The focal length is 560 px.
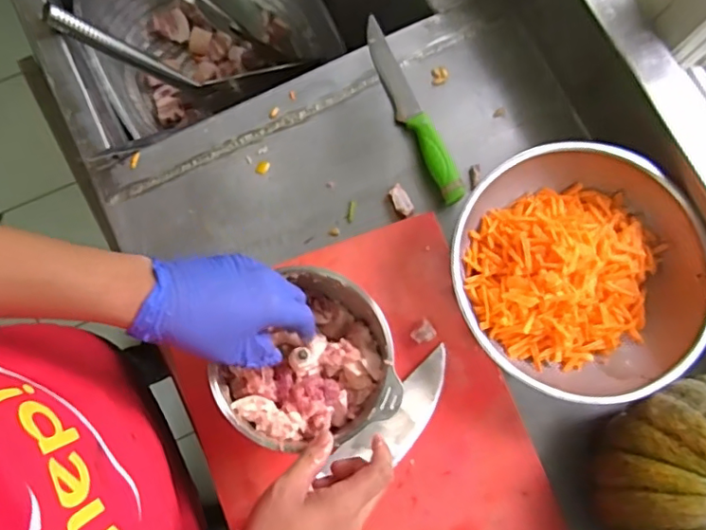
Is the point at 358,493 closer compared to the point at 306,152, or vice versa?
the point at 358,493

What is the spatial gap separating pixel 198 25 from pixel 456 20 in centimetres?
58.5

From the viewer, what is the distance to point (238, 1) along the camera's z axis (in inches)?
45.18

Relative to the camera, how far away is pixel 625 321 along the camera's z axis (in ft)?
2.171

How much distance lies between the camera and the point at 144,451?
445mm

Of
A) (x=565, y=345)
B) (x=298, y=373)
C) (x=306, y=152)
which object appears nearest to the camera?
(x=298, y=373)

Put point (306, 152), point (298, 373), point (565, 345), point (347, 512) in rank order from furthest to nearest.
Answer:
1. point (306, 152)
2. point (565, 345)
3. point (298, 373)
4. point (347, 512)

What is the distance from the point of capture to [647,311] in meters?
0.669

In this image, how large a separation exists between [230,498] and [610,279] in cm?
47.7

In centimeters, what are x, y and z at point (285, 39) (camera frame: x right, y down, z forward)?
(-14.2, -45.9, 117.5)

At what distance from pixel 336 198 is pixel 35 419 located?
46.5cm

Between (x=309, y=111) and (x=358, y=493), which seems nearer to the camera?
(x=358, y=493)

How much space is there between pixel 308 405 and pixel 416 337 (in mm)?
161

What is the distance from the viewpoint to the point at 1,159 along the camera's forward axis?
160.7 centimetres

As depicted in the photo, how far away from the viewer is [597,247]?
647mm

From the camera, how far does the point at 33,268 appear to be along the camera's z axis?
0.376 metres

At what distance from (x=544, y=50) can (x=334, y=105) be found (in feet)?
0.892

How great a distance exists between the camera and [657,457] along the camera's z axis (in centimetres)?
54.6

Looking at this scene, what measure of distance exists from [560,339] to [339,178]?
31.8cm

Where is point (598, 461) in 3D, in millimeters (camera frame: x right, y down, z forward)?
(249, 202, 587)

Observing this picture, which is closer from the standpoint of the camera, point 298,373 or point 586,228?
point 298,373

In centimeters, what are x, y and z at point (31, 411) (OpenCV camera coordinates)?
(-19.2, 8.8, 30.9)

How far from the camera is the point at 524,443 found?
0.613m
